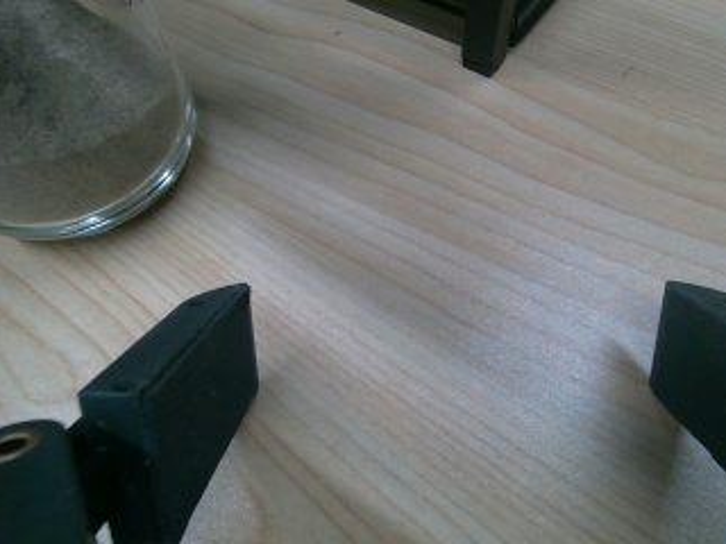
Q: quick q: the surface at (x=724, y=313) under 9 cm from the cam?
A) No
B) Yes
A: B
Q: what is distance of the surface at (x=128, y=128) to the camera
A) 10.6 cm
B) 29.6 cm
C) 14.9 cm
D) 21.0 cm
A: A
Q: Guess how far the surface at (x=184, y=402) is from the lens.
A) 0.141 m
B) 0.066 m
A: B
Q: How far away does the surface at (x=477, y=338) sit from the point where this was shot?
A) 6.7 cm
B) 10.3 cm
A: B
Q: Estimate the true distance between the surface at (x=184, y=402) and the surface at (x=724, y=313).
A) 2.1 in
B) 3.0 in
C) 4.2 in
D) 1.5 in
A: B
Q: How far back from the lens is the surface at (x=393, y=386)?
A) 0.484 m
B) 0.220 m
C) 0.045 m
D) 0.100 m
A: D
